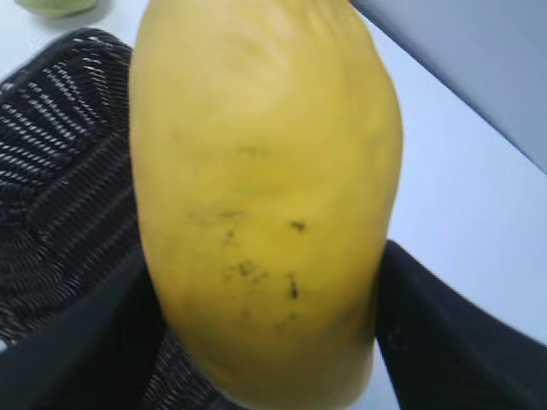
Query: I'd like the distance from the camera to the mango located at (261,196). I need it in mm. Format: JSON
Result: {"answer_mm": 78}
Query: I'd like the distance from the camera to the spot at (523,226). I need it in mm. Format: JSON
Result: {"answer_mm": 364}
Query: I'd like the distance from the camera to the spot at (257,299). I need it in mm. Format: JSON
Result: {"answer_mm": 84}
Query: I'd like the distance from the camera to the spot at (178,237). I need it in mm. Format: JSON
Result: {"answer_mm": 83}
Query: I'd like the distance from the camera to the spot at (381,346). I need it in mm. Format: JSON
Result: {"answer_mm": 111}
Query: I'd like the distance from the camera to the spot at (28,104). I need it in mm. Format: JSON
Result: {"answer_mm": 305}
